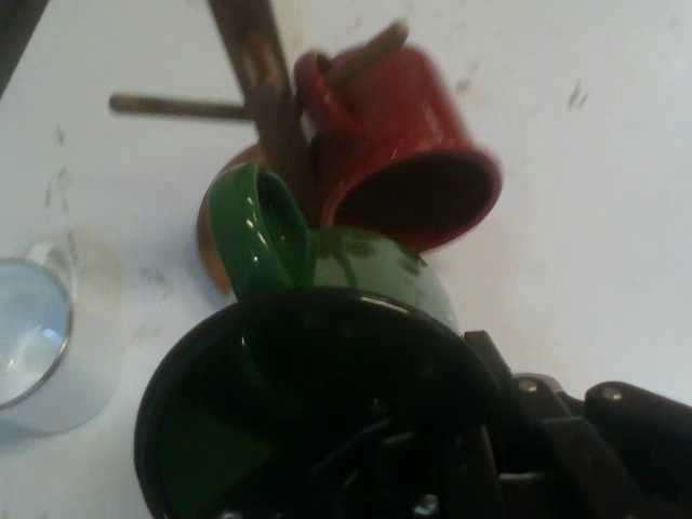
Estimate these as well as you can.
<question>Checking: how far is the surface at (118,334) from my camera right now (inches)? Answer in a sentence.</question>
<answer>From the viewpoint of this photo, the surface at (118,334) is 16.8 in away.</answer>
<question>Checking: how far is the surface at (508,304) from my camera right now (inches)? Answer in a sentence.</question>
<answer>From the viewpoint of this photo, the surface at (508,304) is 16.3 in away.</answer>
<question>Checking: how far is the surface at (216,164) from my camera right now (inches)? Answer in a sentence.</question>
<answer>From the viewpoint of this photo, the surface at (216,164) is 18.8 in away.</answer>
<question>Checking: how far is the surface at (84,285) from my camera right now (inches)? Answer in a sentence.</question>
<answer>From the viewpoint of this photo, the surface at (84,285) is 17.5 in away.</answer>
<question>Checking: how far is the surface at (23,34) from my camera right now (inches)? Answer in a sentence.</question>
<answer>From the viewpoint of this photo, the surface at (23,34) is 21.5 in away.</answer>
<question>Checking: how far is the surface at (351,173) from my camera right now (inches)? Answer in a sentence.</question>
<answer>From the viewpoint of this photo, the surface at (351,173) is 12.3 in away.</answer>
